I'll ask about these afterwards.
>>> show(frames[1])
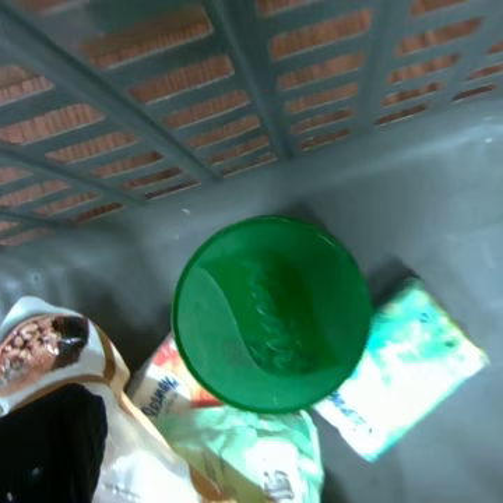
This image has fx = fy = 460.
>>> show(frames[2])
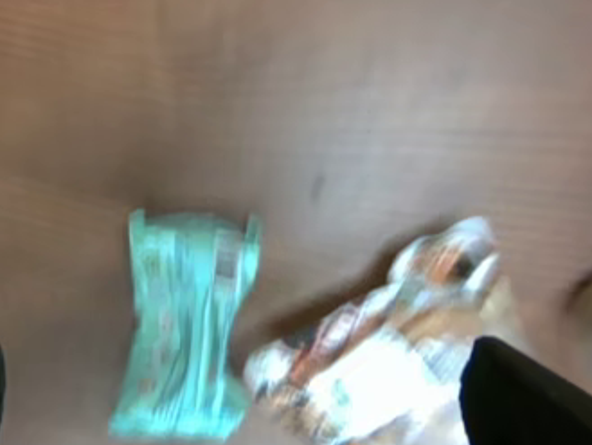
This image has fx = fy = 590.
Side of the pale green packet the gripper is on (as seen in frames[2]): right
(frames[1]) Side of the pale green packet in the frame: right.
